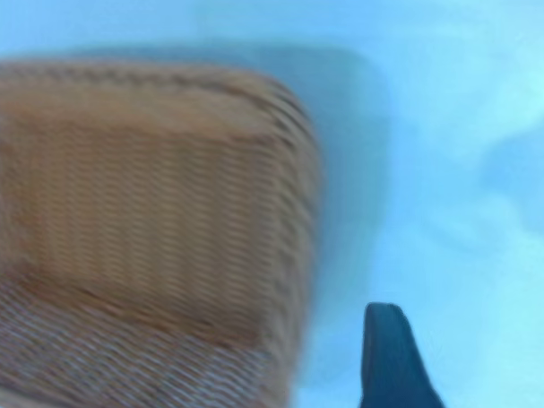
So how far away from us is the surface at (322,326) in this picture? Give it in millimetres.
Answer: 316 mm
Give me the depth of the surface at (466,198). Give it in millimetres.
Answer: 263 mm
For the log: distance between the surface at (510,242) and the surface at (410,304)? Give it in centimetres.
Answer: 6.0 cm
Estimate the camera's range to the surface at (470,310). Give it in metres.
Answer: 0.276 m
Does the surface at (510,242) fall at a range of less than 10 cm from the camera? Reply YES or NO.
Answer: NO
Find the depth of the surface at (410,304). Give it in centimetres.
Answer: 28.9 cm
